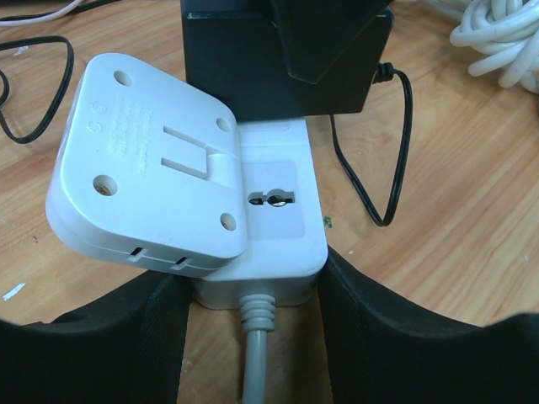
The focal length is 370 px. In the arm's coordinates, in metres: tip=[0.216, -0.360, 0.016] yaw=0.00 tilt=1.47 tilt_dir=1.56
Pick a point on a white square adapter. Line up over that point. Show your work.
White square adapter: at (184, 195)
Spot straight below the gripper: (259, 250)
Error right in the picture: about -0.023 m
Error up in the picture: about -0.009 m, ignoring height (the point only appears above the landing spot because of the viewpoint)
Picture right, in the arm's axes = (cos(yaw), sin(yaw)) = (cos(0.00), sin(0.00)) = (1.000, 0.000)
Picture up, in the arm's axes = (-sin(yaw), cos(yaw)) = (0.000, 1.000)
Move = error right * picture right + error up * picture up = -0.023 * (1.000, 0.000) + (-0.009) * (0.000, 1.000) = (-0.023, -0.009) m
Target = tip + move = (0.216, -0.360) + (-0.023, -0.009) = (0.193, -0.369) m
Distance to move = sqrt((-0.023)^2 + (-0.009)^2) = 0.025 m
Lined up before the move (within 0.02 m)? 0.025 >= 0.02, so no
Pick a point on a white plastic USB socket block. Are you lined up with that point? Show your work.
White plastic USB socket block: at (146, 206)
Spot straight below the gripper: (259, 250)
Error right in the picture: about -0.031 m
Error up in the picture: about -0.017 m, ignoring height (the point only appears above the landing spot because of the viewpoint)
Picture right, in the arm's axes = (cos(yaw), sin(yaw)) = (cos(0.00), sin(0.00)) = (1.000, 0.000)
Picture up, in the arm's axes = (-sin(yaw), cos(yaw)) = (0.000, 1.000)
Move = error right * picture right + error up * picture up = -0.031 * (1.000, 0.000) + (-0.017) * (0.000, 1.000) = (-0.031, -0.017) m
Target = tip + move = (0.216, -0.360) + (-0.031, -0.017) = (0.185, -0.377) m
Distance to move = sqrt((-0.031)^2 + (-0.017)^2) = 0.035 m
Lined up (within 0.02 m)? 0.035 >= 0.02, so no
